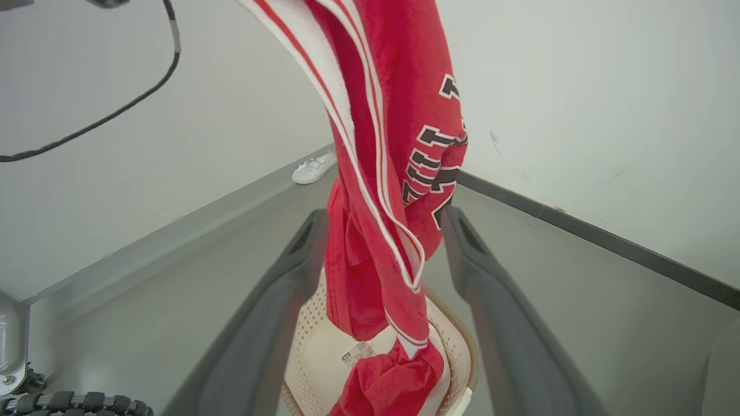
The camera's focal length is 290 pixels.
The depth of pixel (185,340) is 22.0 inches.
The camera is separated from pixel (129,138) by 21.9 inches.
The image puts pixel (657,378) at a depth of 18.8 inches.
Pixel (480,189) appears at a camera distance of 31.9 inches.
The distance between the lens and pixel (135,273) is 26.5 inches.
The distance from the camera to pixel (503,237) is 28.6 inches.
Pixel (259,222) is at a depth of 31.3 inches.
